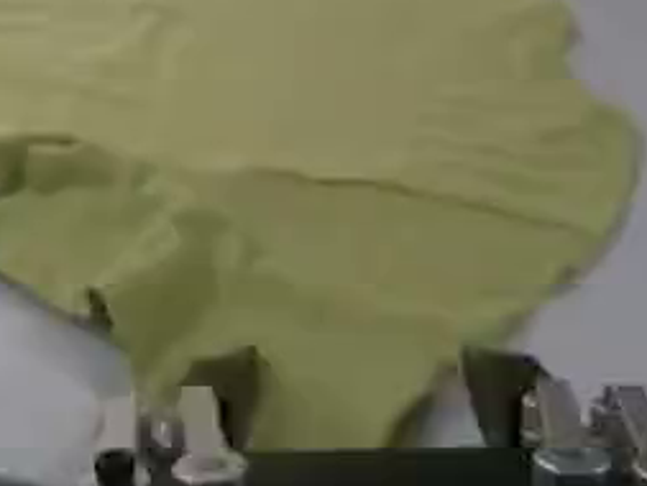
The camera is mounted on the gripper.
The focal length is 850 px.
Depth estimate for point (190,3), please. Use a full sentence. The camera is separated from point (190,3) by 446 mm.
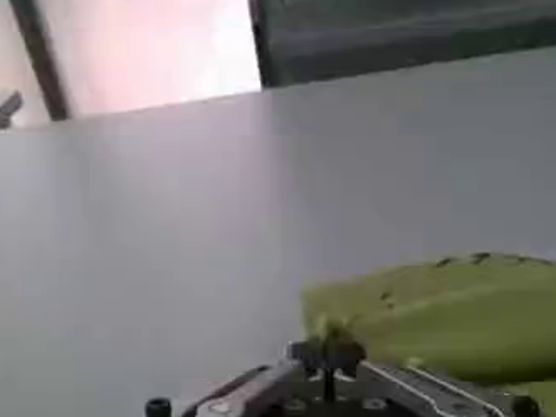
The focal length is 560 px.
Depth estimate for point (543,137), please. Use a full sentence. The camera is separated from point (543,137) by 424 mm.
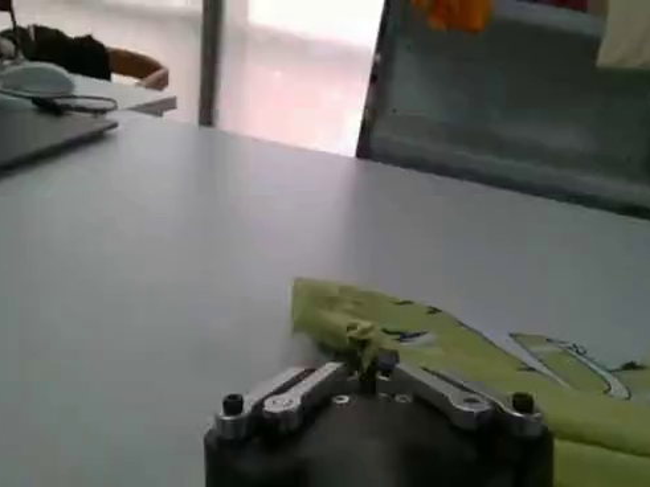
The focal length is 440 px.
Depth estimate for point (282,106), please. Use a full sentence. The camera is separated from point (282,106) by 1739 mm.
